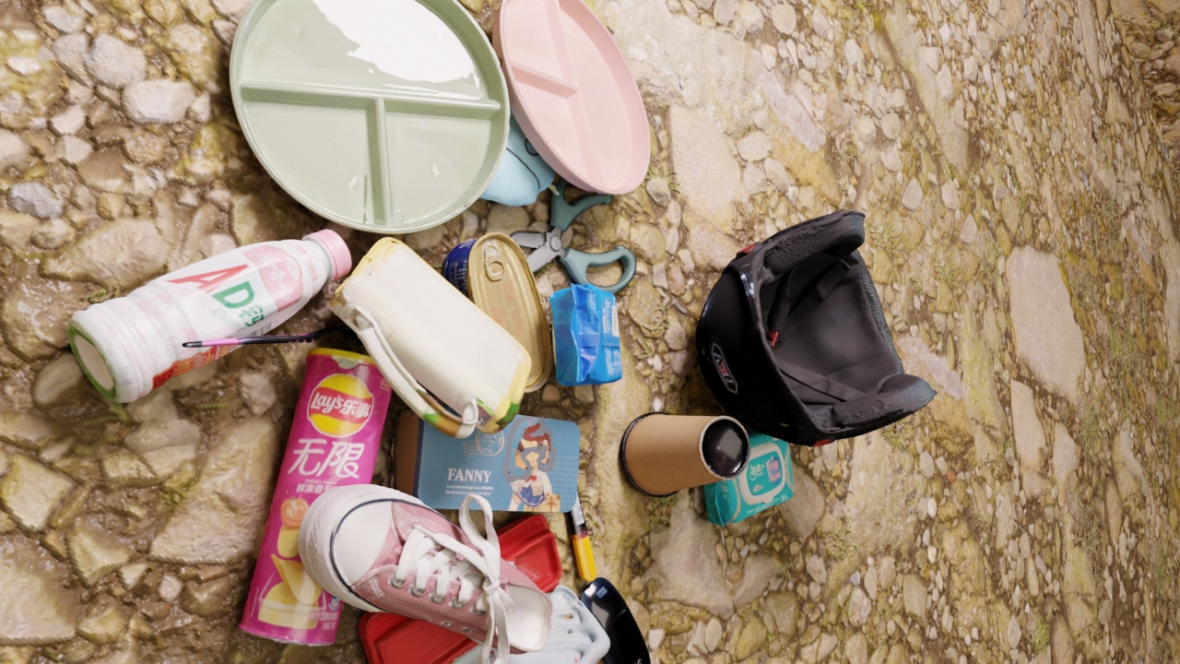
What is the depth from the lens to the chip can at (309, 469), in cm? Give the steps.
Edge pixels: (358, 352), (284, 642)
Actual size parallel to the image plane ≈ 22.7 cm
Size in pixels = √((358 − 284)² + (642 − 352)²) = 299 px
Focal length ≈ 850 px
Distance from the camera = focal length × actual size / size in pixels = 850 × 22.7 / 299 = 64.5 cm
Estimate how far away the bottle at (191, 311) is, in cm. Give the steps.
Edge pixels: (82, 368), (343, 239)
Actual size parallel to the image plane ≈ 21.1 cm
Size in pixels = √((343 − 82)² + (368 − 239)²) = 291 px
Distance from the camera = focal length × actual size / size in pixels = 850 × 21.1 / 291 = 61.6 cm
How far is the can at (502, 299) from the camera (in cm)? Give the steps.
Edge pixels: (453, 247), (547, 380)
Actual size parallel to the image plane ≈ 15.0 cm
Size in pixels = √((547 − 453)² + (380 − 247)²) = 163 px
Distance from the camera = focal length × actual size / size in pixels = 850 × 15.0 / 163 = 78.2 cm
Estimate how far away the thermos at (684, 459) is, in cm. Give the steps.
Edge pixels: (619, 454), (749, 454)
Actual size parallel to the image plane ≈ 13.4 cm
Size in pixels = 749 − 619 = 130 px
Distance from the camera = focal length × actual size / size in pixels = 850 × 13.4 / 130 = 87.6 cm
